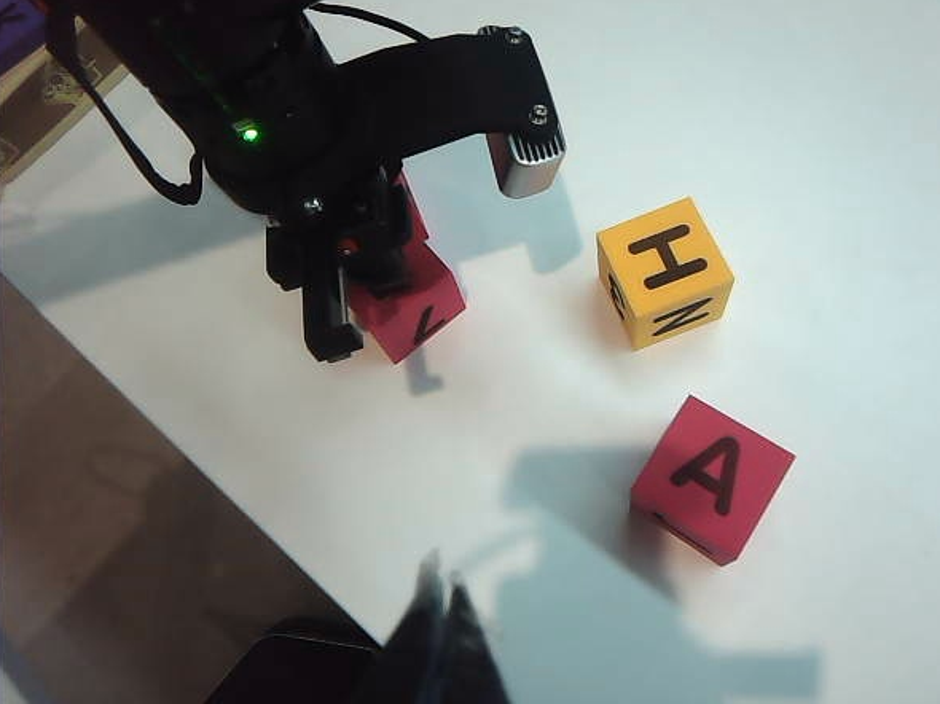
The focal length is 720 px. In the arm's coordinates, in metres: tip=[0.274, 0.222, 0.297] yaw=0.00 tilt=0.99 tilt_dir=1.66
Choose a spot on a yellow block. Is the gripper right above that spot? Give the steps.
Yellow block: pixel (665, 273)
Spot straight below the gripper: (573, 642)
Error right in the image ≈ 0.050 m
Error up in the image ≈ 0.161 m
Image right, in the arm's axes = (cos(yaw), sin(yaw)) = (cos(0.00), sin(0.00)) = (1.000, 0.000)
Image up, in the arm's axes = (-sin(yaw), cos(yaw)) = (0.000, 1.000)
Move = error right × image right + error up × image up = 0.050 × (1.000, 0.000) + 0.161 × (0.000, 1.000) = (0.050, 0.161) m
New position = tip + move = (0.274, 0.222) + (0.050, 0.161) = (0.324, 0.383) m
Distance to move = √(0.050² + 0.161²) = 0.169 m
Lined up (within 0.02 m)? 0.169 ≥ 0.02, so no
